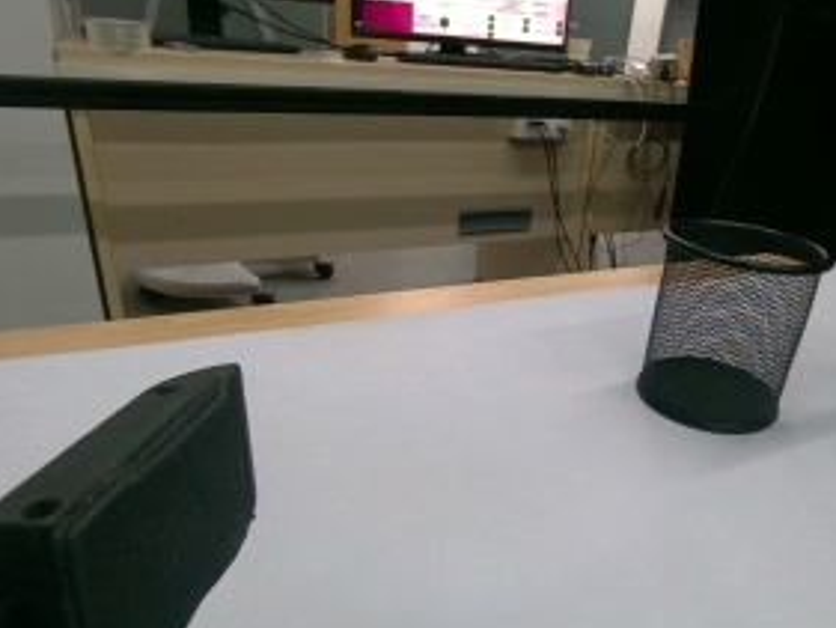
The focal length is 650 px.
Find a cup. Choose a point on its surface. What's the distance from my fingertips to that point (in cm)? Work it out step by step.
Where the fingertips would meet: at (541, 391), depth ≈ 11.4 cm
Cup: at (736, 296), depth ≈ 32.4 cm
Ahead = object depth − fingertip depth = 32.4 − 11.4 = 21.0 cm
Right of the fingertips ≈ 11.6 cm
Down from the fingertips ≈ -3.4 cm
Total distance = √(ahead² + right² + down²) = √(21.0² + 11.6² + (-3.4)²) = 24.2 cm
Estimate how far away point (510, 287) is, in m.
0.607
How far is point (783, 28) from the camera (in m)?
1.386
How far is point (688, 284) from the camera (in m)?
0.337
